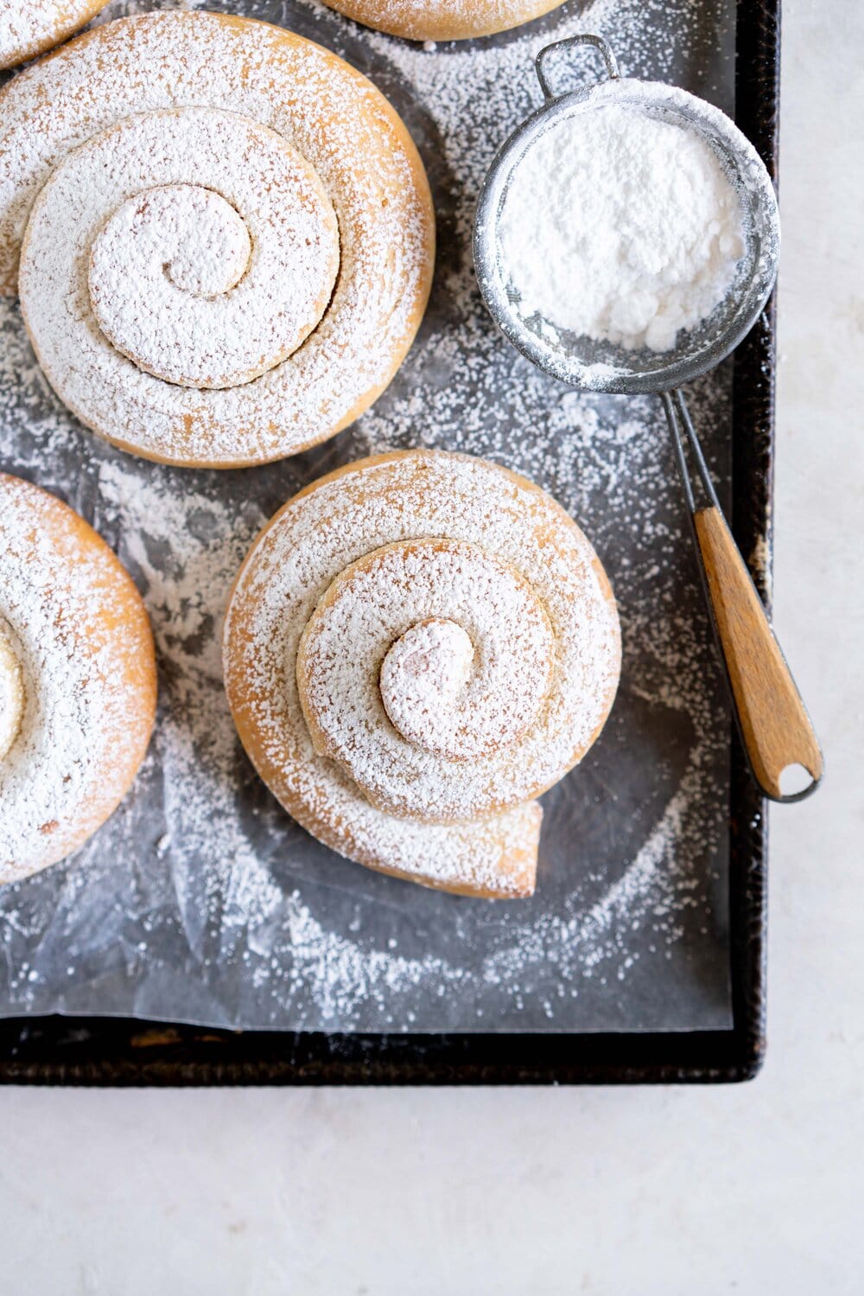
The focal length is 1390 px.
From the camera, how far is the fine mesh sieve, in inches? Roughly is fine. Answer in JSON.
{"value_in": 14}
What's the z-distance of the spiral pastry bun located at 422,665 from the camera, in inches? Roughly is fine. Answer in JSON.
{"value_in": 13}
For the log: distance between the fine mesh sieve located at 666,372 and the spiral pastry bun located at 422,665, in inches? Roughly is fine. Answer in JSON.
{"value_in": 4}
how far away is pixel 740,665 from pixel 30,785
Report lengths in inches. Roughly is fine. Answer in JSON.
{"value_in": 7}
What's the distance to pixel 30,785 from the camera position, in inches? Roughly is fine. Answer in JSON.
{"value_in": 14}
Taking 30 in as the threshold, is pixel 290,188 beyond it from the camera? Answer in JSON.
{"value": false}
